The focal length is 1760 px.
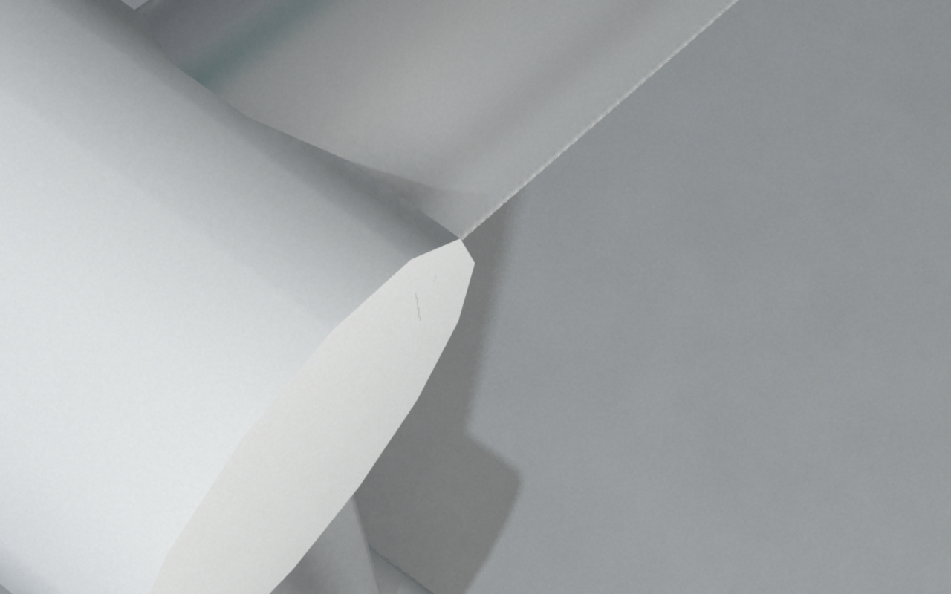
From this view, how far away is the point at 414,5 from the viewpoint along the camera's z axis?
31.3 centimetres

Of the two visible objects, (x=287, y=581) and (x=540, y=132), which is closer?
(x=540, y=132)

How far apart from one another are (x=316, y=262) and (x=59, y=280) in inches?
1.53

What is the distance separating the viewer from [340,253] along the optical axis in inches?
10.84

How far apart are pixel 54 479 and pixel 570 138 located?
0.434ft

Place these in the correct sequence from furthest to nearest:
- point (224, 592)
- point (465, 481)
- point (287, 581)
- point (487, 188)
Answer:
point (465, 481) > point (287, 581) > point (487, 188) > point (224, 592)

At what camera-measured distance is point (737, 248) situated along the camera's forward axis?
3.253 feet

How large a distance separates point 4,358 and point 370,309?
56 mm

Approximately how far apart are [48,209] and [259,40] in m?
0.053

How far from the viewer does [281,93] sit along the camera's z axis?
29.9cm

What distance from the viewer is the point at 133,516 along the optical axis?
0.263 meters

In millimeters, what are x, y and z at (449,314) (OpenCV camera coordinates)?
(-5, 3, 326)

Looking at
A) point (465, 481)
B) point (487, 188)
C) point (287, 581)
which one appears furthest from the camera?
point (465, 481)

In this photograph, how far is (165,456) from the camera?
0.261m

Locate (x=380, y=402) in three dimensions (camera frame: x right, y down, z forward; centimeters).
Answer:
(-1.7, 1.9, 32.1)

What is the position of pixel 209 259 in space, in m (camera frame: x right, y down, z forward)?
(-0.041, -0.006, 0.268)

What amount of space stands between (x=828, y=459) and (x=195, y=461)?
728mm

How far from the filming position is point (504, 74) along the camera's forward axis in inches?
12.70

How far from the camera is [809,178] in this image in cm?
100.8

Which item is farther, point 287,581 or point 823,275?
point 823,275

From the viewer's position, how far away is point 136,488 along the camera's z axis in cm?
26.3

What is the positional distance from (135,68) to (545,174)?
2.371 ft

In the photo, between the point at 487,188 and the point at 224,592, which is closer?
the point at 224,592
